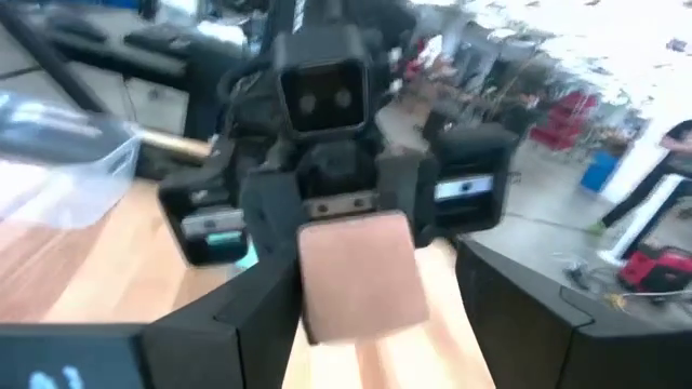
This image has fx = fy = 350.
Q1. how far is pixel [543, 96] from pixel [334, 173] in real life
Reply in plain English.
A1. I get 5.56 m.

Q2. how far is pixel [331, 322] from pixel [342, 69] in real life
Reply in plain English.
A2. I get 0.12 m.

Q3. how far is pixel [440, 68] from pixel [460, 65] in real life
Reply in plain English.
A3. I get 0.28 m.

